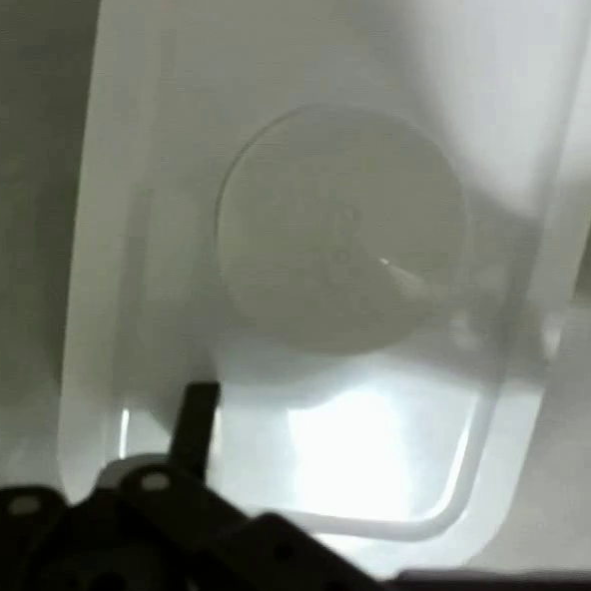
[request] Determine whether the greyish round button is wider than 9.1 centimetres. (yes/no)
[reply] no
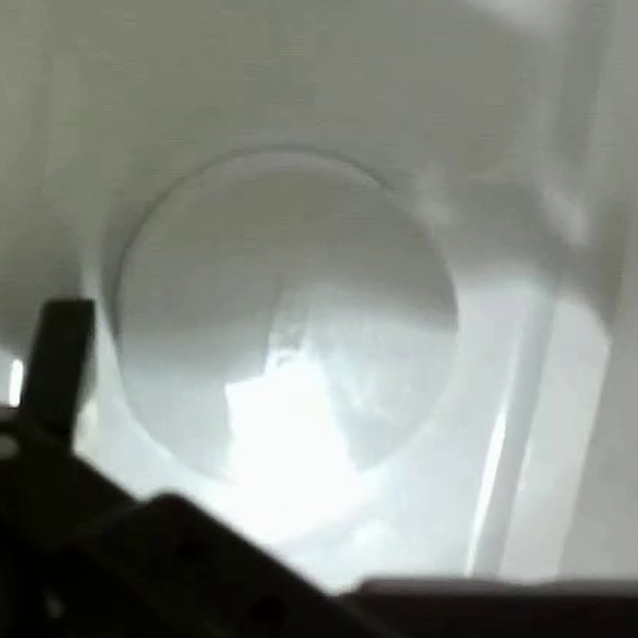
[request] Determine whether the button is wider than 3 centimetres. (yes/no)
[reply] yes
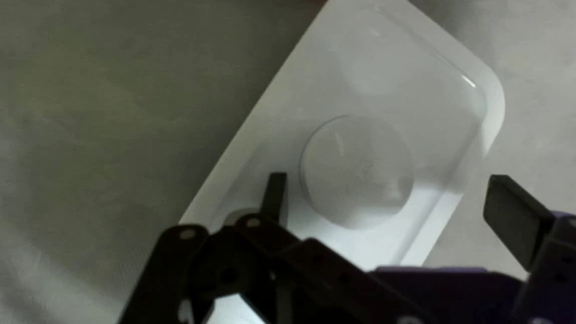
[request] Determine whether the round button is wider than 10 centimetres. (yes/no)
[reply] no
